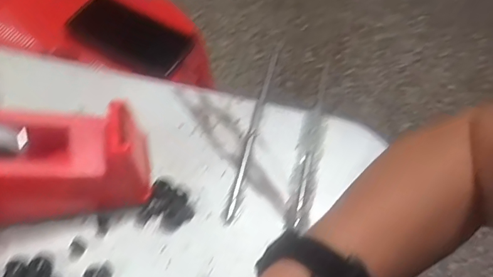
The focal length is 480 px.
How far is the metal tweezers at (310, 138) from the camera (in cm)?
40.7
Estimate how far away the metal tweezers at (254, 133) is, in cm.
41.0
